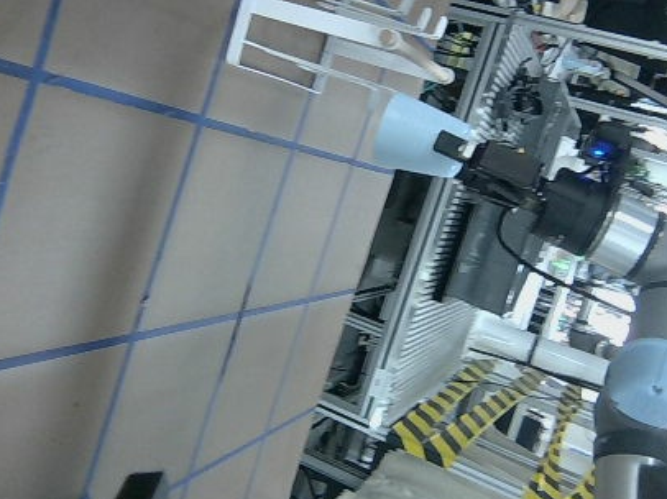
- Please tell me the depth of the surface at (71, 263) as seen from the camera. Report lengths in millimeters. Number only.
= 707
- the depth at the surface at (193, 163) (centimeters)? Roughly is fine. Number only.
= 84
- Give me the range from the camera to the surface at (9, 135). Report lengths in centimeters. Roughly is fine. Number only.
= 58
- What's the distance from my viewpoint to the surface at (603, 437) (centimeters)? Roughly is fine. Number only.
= 75
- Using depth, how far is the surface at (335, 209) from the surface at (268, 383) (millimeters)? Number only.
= 322
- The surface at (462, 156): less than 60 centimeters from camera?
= no
